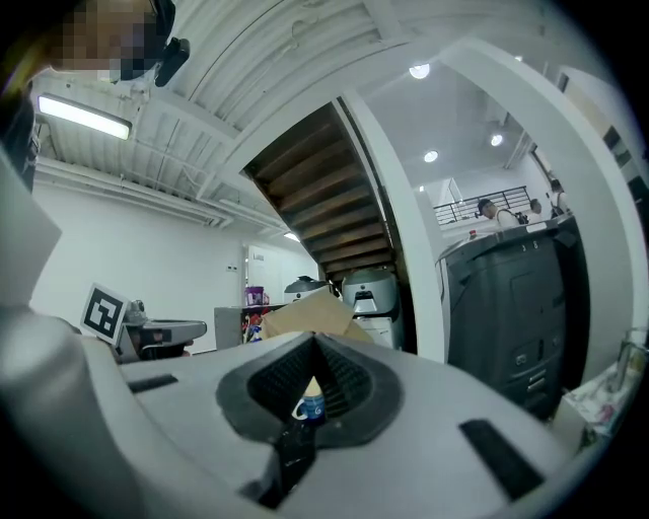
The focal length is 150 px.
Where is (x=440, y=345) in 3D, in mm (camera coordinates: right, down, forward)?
(423, 302, 406)

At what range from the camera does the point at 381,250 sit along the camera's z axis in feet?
7.289

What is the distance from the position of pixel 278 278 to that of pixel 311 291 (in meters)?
1.971

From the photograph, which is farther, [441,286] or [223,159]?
[223,159]

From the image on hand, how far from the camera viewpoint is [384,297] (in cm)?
126.2

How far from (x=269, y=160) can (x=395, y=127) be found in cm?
388.4

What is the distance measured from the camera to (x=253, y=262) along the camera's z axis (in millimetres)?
2930

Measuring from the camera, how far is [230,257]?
2.628m

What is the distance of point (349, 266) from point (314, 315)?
1.945 metres

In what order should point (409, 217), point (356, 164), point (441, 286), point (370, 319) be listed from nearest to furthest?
point (409, 217)
point (441, 286)
point (370, 319)
point (356, 164)

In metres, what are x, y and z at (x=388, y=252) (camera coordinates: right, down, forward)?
(1.066, -0.084, 2.206)

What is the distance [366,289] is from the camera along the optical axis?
4.362 feet

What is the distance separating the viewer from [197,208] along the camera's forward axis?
6.041ft

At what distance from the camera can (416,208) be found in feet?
1.727

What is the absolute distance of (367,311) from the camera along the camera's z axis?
50.57 inches

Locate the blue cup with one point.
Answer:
(309, 405)

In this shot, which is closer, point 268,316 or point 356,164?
point 268,316

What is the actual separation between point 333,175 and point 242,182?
113.4 cm
